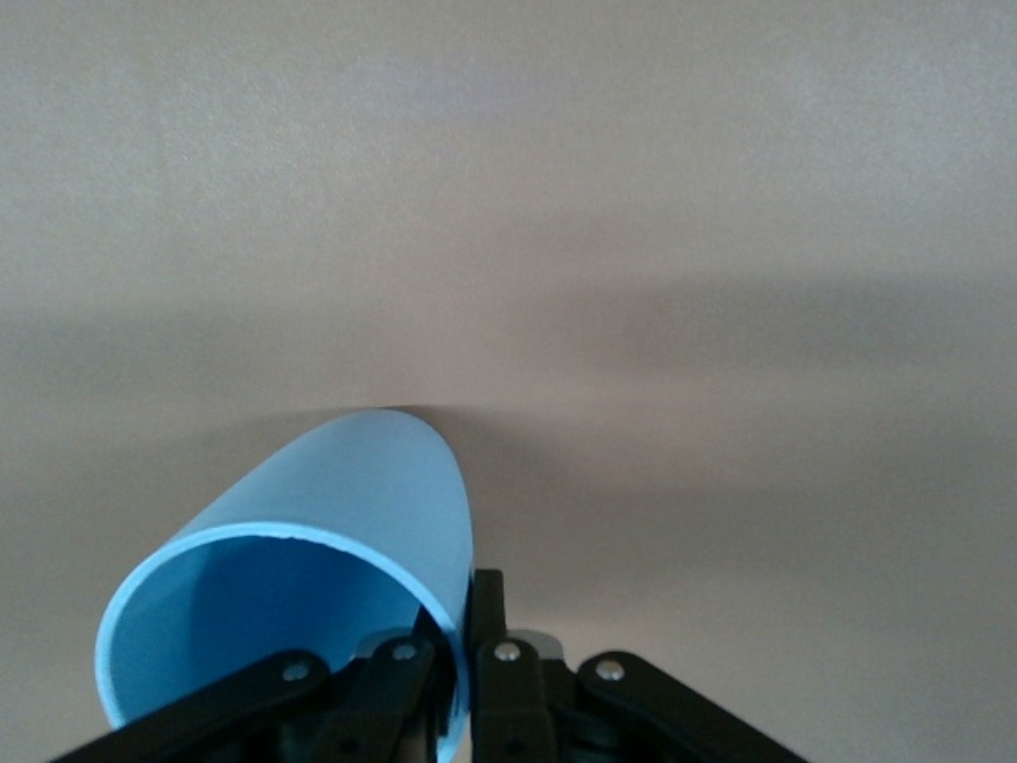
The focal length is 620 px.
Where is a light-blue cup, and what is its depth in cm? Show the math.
Location: (344, 536)
Opposite edges: (150, 557), (466, 590)
Size in pixels = √((466 − 150)² + (590 − 557)²) = 318 px
Actual size ≈ 6.4 cm
Distance = focal length × actual size / size in pixels = 620 × 6.4 / 318 = 12.5 cm
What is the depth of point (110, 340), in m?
0.214
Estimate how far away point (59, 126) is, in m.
0.197
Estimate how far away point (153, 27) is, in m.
0.188
